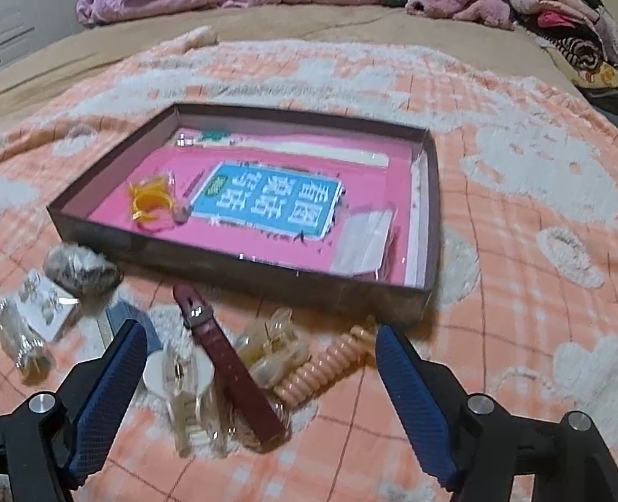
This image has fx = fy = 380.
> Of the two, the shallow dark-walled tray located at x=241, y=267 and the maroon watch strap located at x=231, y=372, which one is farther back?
The shallow dark-walled tray, by depth.
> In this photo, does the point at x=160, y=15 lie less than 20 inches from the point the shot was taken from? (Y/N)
N.
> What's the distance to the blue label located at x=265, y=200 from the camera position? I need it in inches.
Somewhere near 12.9 inches.
